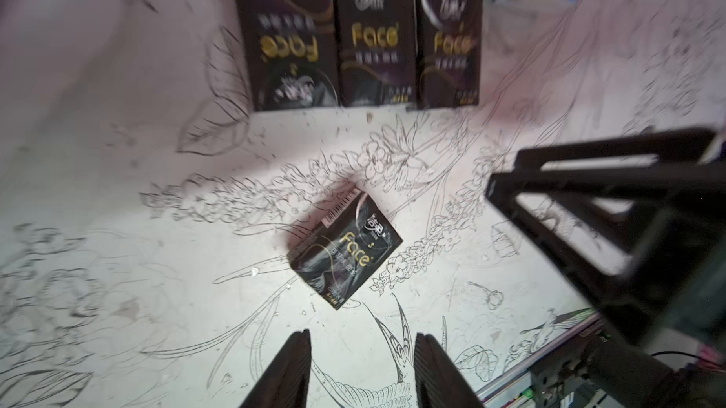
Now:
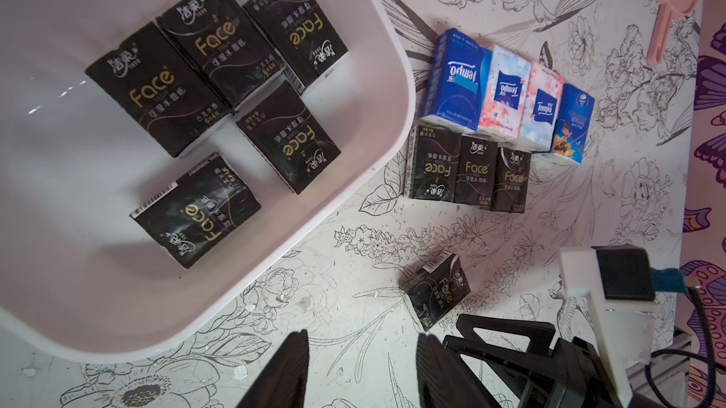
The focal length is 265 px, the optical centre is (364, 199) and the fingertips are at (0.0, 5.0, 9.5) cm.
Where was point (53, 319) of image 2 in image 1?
out of view
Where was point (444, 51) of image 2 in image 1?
out of view
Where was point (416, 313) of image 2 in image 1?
[315, 290]
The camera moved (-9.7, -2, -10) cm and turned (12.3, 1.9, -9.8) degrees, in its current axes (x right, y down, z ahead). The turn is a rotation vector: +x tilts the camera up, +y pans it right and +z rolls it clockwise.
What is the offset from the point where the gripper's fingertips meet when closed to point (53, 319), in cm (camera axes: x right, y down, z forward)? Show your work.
Same point in image 1: out of view, so can't triangulate
Estimated depth: about 13.0 cm
Right of the camera: about -15.3 cm
Down from the camera: about 5.6 cm
Offset = (right, down, depth) - fingertips = (-15.3, 5.6, 13.0) - (0.0, 5.0, 9.5) = (-15.3, 0.6, 3.5) cm
Would the fingertips close on that exact spot? no
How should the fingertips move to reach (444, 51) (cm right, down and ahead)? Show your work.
Same point in image 1: out of view, so can't triangulate
Estimated depth: about 23.0 cm
Right of the camera: about 7.0 cm
Down from the camera: about -12.1 cm
Offset = (right, down, depth) - fingertips = (7.0, -12.1, 23.0) - (0.0, 5.0, 9.5) = (7.0, -17.1, 13.5) cm
Would the fingertips close on that exact spot? no
